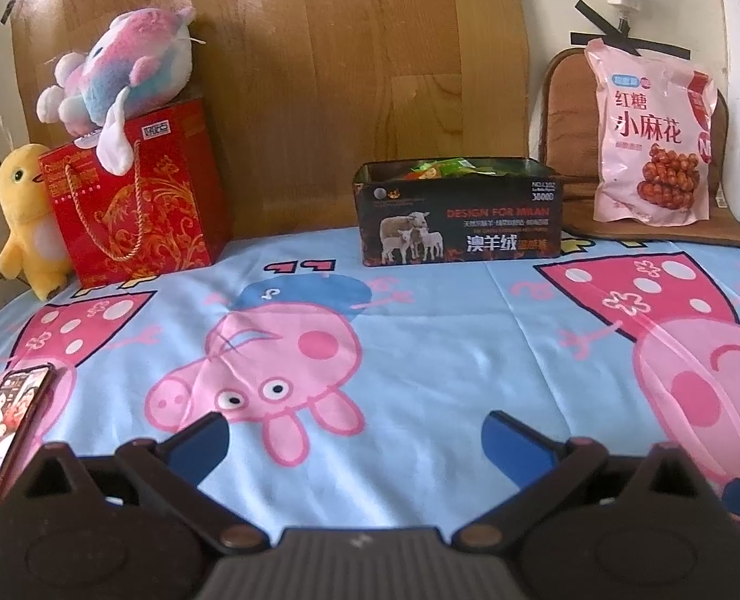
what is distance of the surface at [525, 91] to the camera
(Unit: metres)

0.436m.

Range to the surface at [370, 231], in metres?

0.373m.

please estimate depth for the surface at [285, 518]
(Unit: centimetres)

17.2cm.

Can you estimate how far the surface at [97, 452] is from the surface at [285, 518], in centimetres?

14.4cm.

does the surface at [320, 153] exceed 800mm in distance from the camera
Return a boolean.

False

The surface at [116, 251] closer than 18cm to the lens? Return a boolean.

False

